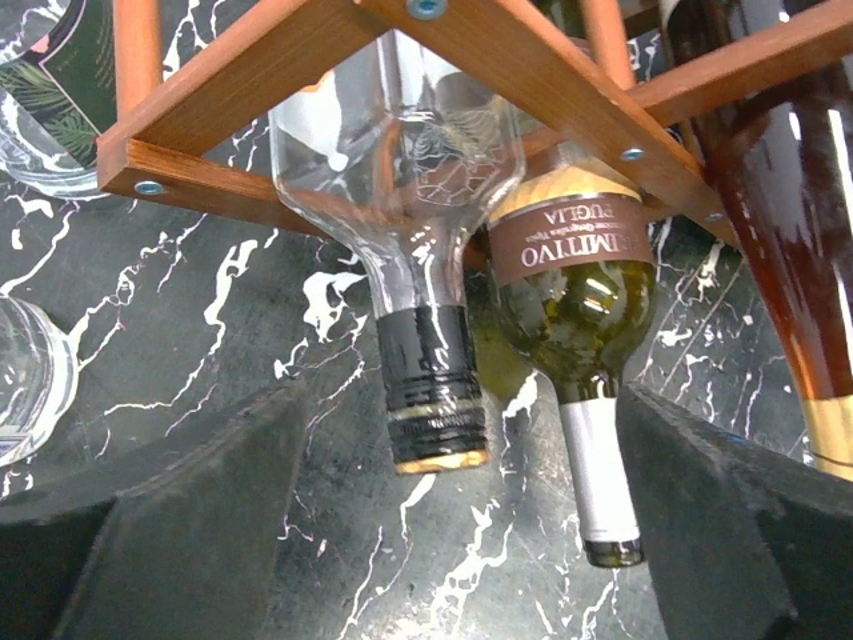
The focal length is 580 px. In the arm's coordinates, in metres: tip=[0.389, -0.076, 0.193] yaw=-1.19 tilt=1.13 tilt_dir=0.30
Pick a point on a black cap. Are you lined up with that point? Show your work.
Black cap: pixel (433, 392)
Where the gripper would land if lowered vertically: (450, 400)
Offset right in the picture ≈ -0.005 m
Offset up in the picture ≈ 0.002 m
Picture right, in the arm's axes = (cos(yaw), sin(yaw)) = (cos(-1.19), sin(-1.19)) = (0.372, -0.928)
Picture up, in the arm's axes = (-sin(yaw), cos(yaw)) = (0.928, 0.372)
Move = offset right × picture right + offset up × picture up = -0.005 × (0.372, -0.928) + 0.002 × (0.928, 0.372) = (0.000, 0.005) m
Goal = tip + move = (0.389, -0.076) + (0.000, 0.005) = (0.389, -0.071) m
Distance to move = √(0.000² + 0.005²) = 0.005 m
Lined up (within 0.02 m)? 0.005 < 0.02, so yes
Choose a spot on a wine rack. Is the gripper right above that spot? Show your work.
Wine rack: pixel (292, 36)
Where the gripper would land if lowered vertically: (450, 400)
Offset right in the picture ≈ -0.044 m
Offset up in the picture ≈ 0.074 m
Picture right, in the arm's axes = (cos(yaw), sin(yaw)) = (cos(-1.19), sin(-1.19)) = (0.372, -0.928)
Picture up, in the arm's axes = (-sin(yaw), cos(yaw)) = (0.928, 0.372)
Move = offset right × picture right + offset up × picture up = -0.044 × (0.372, -0.928) + 0.074 × (0.928, 0.372) = (0.052, 0.068) m
Goal = tip + move = (0.389, -0.076) + (0.052, 0.068) = (0.441, -0.008) m
Distance to move = √(0.052² + 0.068²) = 0.086 m
Lined up (within 0.02 m)? 0.086 ≥ 0.02, so no
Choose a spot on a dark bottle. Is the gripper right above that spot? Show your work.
Dark bottle: pixel (797, 143)
Where the gripper would land if lowered vertically: (450, 400)
Offset right in the picture ≈ 0.119 m
Offset up in the picture ≈ 0.091 m
Picture right, in the arm's axes = (cos(yaw), sin(yaw)) = (cos(-1.19), sin(-1.19)) = (0.372, -0.928)
Picture up, in the arm's axes = (-sin(yaw), cos(yaw)) = (0.928, 0.372)
Move = offset right × picture right + offset up × picture up = 0.119 × (0.372, -0.928) + 0.091 × (0.928, 0.372) = (0.129, -0.077) m
Goal = tip + move = (0.389, -0.076) + (0.129, -0.077) = (0.518, -0.153) m
Distance to move = √(0.129² + (-0.077)²) = 0.150 m
Lined up (within 0.02 m)? 0.150 ≥ 0.02, so no
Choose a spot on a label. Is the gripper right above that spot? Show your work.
Label: pixel (575, 230)
Where the gripper would land if lowered vertically: (450, 400)
Offset right in the picture ≈ 0.054 m
Offset up in the picture ≈ 0.073 m
Picture right, in the arm's axes = (cos(yaw), sin(yaw)) = (cos(-1.19), sin(-1.19)) = (0.372, -0.928)
Picture up, in the arm's axes = (-sin(yaw), cos(yaw)) = (0.928, 0.372)
Move = offset right × picture right + offset up × picture up = 0.054 × (0.372, -0.928) + 0.073 × (0.928, 0.372) = (0.088, -0.023) m
Goal = tip + move = (0.389, -0.076) + (0.088, -0.023) = (0.477, -0.099) m
Distance to move = √(0.088² + (-0.023)²) = 0.091 m
Lined up (within 0.02 m)? 0.091 ≥ 0.02, so no
